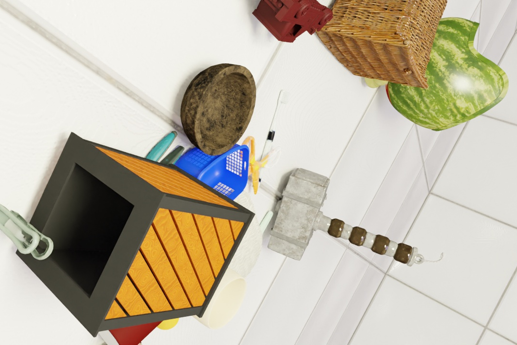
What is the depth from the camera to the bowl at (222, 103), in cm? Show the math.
Edges: (218, 64), (218, 155)
True span across the line of sight ~ 12.0 cm
Span in pixels = 155 - 64 = 91 px
Focal length ~ 440 px
Distance from the camera = focal length * true span / span in pixels = 440 * 12.0 / 91 = 58.0 cm
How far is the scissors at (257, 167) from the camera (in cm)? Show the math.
Edges: (276, 150), (254, 194)
True span across the line of sight ~ 8.6 cm
Span in pixels = sqrt((276 - 254)**2 + (194 - 150)**2) = 49 px
Distance from the camera = focal length * true span / span in pixels = 440 * 8.6 / 49 = 77.2 cm
